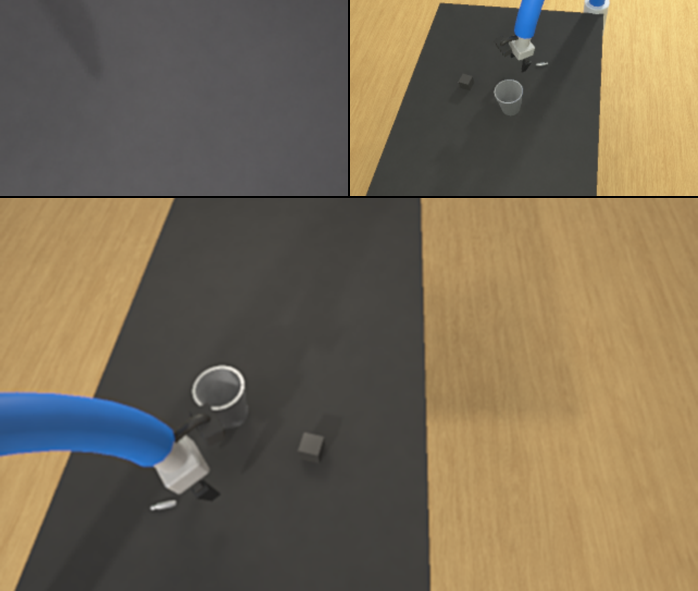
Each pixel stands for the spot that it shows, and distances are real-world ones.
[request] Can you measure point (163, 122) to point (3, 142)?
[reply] Roughly 6.9 centimetres in a straight line.
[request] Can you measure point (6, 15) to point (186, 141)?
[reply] Roughly 9.5 centimetres in a straight line.
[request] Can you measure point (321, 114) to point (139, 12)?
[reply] Roughly 10.6 centimetres in a straight line.
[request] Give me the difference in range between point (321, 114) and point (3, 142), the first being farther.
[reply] Around 4.5 centimetres deeper.
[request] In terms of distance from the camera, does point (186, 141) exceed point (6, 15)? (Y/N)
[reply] Y.
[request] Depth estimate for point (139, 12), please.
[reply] 15.0 centimetres or so.
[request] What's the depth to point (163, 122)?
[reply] Maybe 15.3 centimetres.
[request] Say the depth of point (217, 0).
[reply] It's roughly 16.0 centimetres from the lens.
